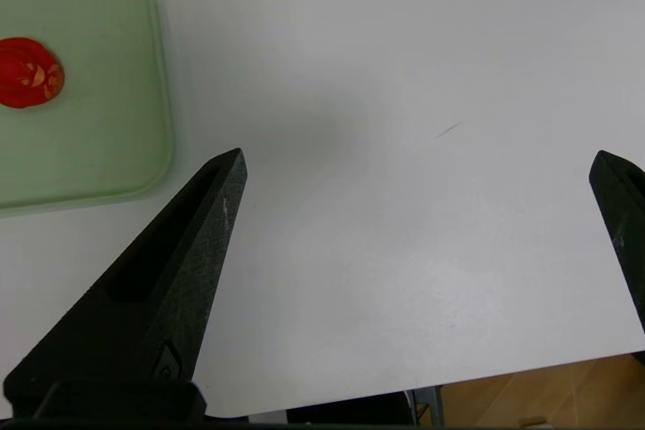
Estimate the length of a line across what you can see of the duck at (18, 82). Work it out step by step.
Physical span ≈ 4.6 cm
Edge pixels: (7, 38), (25, 107)
Apparent span = √((25 − 7)² + (107 − 38)²) = 71 px
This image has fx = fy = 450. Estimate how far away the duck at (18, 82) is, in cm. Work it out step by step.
Depth = focal length × physical span ÷ apparent span = 450 × 4.6 ÷ 71 = 29.2 cm
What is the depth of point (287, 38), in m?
0.331
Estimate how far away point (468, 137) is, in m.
0.341
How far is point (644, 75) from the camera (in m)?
0.354
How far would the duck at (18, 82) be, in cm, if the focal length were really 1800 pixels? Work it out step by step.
Depth = focal length × physical span ÷ apparent span = 1800 × 4.6 ÷ 71 = 116.6 cm
